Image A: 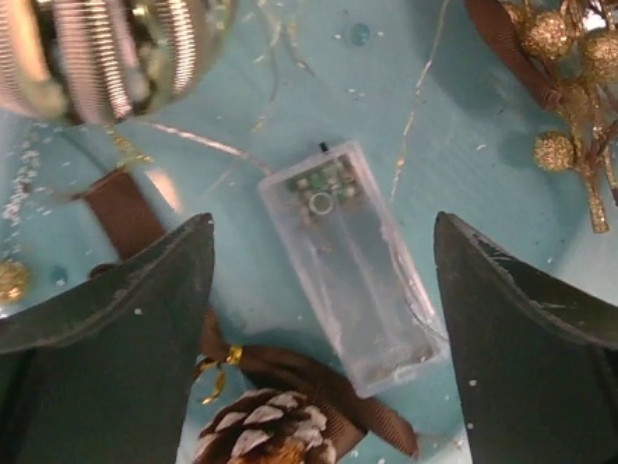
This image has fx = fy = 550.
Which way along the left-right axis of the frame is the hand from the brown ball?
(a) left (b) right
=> (a) left
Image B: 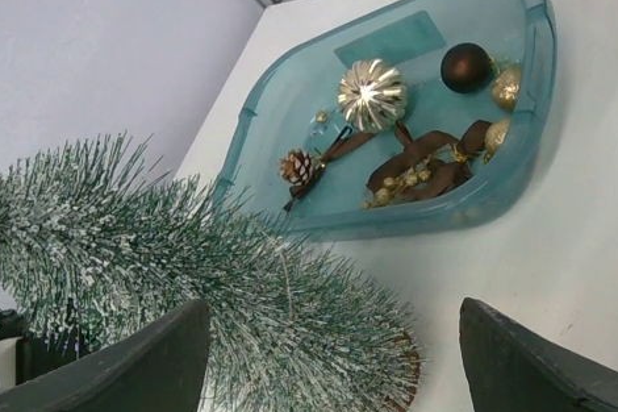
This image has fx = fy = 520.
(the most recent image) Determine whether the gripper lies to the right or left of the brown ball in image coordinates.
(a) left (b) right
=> (a) left
